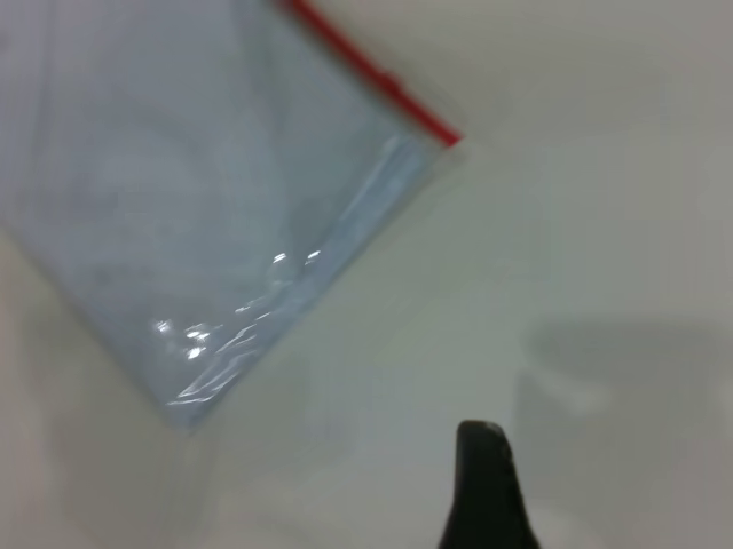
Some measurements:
* **depth of the surface at (289, 54):** 0.413 m.
* **the surface at (726, 106) camera distance:** 0.369 m.
* **the surface at (95, 437) camera range:** 0.409 m.
* **sensor-to-surface at (117, 447) distance:** 0.406 m.
* **the surface at (569, 506) camera distance:** 0.356 m.
* **the surface at (384, 415) ↔ the surface at (670, 315) distance:** 0.157 m.
